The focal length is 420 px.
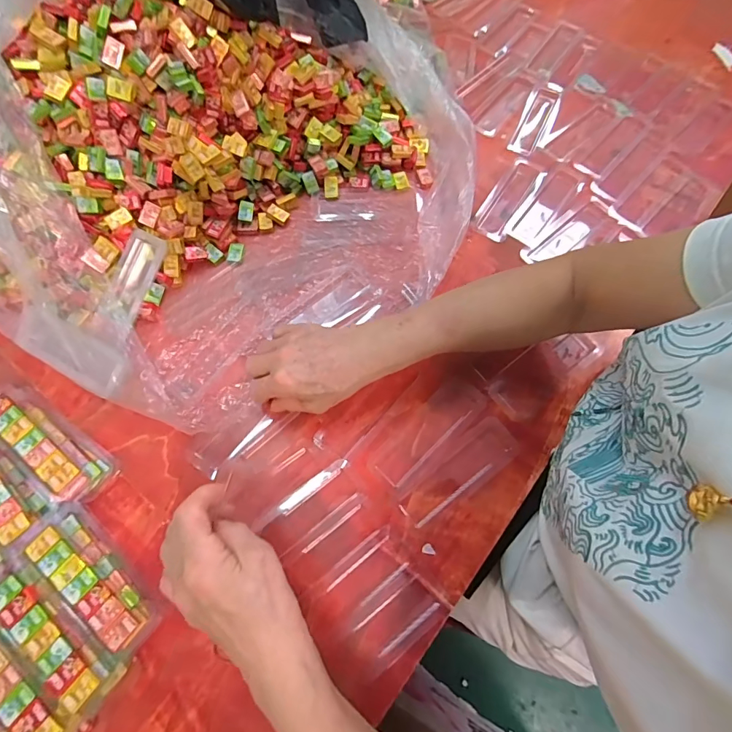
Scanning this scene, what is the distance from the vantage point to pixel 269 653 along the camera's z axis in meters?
0.254

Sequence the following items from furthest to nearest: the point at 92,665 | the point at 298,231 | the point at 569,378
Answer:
1. the point at 298,231
2. the point at 569,378
3. the point at 92,665

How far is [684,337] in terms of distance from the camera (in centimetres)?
26.8

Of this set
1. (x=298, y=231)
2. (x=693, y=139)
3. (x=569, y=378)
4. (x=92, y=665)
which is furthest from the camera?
(x=693, y=139)

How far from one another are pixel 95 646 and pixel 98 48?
0.569 metres

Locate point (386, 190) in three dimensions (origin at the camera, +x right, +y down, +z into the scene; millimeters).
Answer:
(26, -227, 539)

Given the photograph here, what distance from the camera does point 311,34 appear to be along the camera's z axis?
1.652 feet

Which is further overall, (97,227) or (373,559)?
(97,227)

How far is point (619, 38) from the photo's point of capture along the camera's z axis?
644 millimetres

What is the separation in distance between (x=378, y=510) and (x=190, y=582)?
18.7 cm

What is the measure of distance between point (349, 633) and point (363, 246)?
40.7 centimetres

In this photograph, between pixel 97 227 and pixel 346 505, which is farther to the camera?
pixel 97 227

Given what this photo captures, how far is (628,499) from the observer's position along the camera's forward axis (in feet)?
0.881

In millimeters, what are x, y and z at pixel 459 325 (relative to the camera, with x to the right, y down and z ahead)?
(82, -36, 367)

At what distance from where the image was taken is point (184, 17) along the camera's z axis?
0.446 m

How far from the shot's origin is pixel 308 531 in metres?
0.395

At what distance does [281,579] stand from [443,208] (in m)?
0.449

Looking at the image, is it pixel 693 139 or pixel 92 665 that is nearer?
pixel 92 665

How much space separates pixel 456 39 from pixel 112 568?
810mm

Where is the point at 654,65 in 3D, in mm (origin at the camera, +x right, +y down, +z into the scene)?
(434, -453, 627)

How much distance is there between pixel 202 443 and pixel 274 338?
0.130 m

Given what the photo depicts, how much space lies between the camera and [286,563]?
0.386 metres

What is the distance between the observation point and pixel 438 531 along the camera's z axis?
1.290 feet
